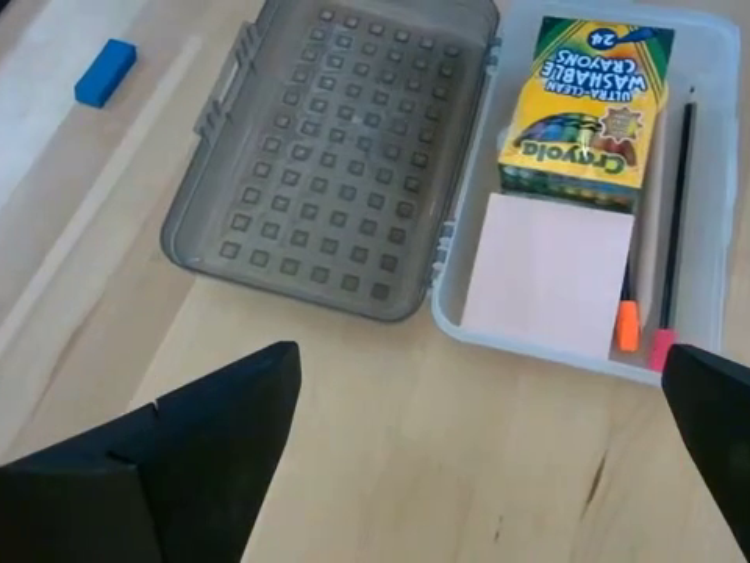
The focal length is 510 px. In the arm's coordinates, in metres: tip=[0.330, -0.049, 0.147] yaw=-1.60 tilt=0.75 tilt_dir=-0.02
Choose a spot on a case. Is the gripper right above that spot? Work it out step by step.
Case: at (707, 186)
Where the gripper would land: (459, 447)
Gap right in the picture: about 0.139 m
Gap up in the picture: about 0.135 m
Picture right, in the arm's axes = (cos(yaw), sin(yaw)) = (cos(-1.60), sin(-1.60)) = (-0.029, -1.000)
Picture up, in the arm's axes = (-sin(yaw), cos(yaw)) = (1.000, -0.029)
Move = gap right * picture right + gap up * picture up = 0.139 * (-0.029, -1.000) + 0.135 * (1.000, -0.029) = (0.131, -0.143) m
New position = tip + move = (0.330, -0.049) + (0.131, -0.143) = (0.461, -0.192) m
Length of the move = sqrt(0.131^2 + (-0.143)^2) = 0.194 m
Lined up (within 0.02 m)? 0.194 >= 0.02, so no
